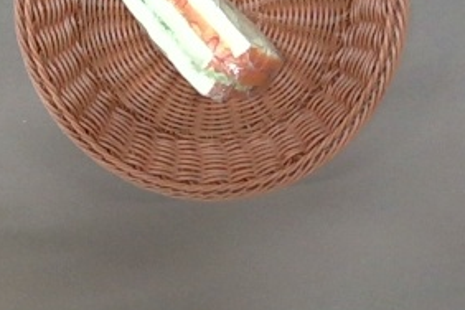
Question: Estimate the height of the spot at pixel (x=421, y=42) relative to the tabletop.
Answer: 0.000 meters

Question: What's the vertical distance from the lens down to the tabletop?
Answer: 0.547 meters

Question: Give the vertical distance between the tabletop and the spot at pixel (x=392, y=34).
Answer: 0.058 meters

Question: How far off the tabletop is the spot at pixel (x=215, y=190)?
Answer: 0.057 meters

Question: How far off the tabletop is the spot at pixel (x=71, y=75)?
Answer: 0.032 meters

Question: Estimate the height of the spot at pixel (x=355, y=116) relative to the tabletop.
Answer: 0.057 meters

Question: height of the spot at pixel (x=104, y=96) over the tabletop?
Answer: 0.017 meters

